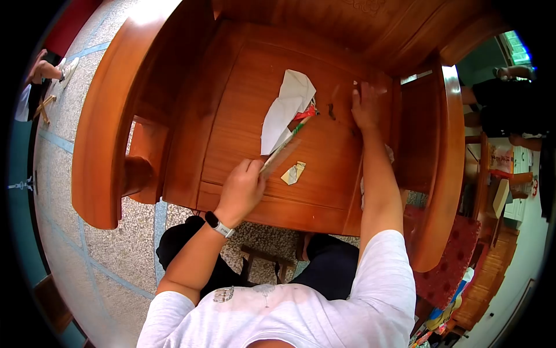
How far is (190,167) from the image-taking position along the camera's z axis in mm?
378

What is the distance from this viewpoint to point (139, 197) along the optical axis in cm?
32.6

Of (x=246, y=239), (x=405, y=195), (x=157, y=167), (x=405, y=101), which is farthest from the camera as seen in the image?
(x=246, y=239)

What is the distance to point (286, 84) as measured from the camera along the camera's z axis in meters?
0.385

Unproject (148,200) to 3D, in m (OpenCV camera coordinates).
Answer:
(-0.318, 0.056, 0.336)

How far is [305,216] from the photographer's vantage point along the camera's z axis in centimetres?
43.4

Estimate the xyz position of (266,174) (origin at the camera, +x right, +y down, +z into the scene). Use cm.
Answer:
(-3.4, -0.3, 40.5)

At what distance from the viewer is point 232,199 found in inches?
12.59

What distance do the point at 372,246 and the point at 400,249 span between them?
0.048 m

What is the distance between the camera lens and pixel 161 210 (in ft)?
2.363

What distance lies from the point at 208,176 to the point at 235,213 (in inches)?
4.93

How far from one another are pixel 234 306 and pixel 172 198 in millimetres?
290

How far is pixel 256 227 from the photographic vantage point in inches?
31.84

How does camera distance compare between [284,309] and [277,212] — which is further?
[277,212]

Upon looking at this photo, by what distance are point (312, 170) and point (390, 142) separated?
10.36 inches

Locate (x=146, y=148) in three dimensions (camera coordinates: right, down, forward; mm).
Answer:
(-310, -64, 318)

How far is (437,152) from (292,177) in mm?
354

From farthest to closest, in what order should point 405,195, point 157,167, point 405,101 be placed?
point 405,195, point 405,101, point 157,167

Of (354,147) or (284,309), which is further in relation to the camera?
(354,147)

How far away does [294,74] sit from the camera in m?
0.383

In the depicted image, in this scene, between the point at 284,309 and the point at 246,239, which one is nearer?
the point at 284,309

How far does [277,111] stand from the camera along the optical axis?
0.386 meters

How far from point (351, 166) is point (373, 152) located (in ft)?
0.304
